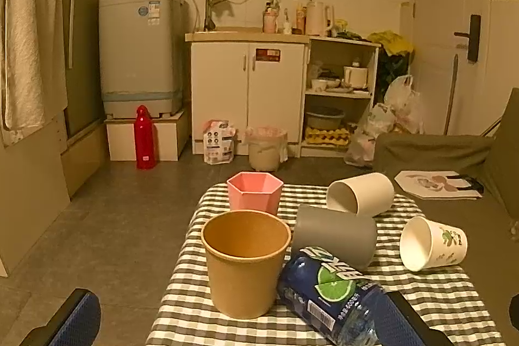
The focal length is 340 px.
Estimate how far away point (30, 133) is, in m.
1.154
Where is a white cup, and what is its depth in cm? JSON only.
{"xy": [427, 244], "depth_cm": 38.5}
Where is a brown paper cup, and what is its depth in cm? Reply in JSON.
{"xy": [247, 244], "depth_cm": 37.0}
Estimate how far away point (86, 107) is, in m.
1.802
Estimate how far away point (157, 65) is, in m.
1.837
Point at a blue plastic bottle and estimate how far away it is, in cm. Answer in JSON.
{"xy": [322, 290], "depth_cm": 29.4}
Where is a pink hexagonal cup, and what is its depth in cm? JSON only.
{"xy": [264, 195], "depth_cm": 39.0}
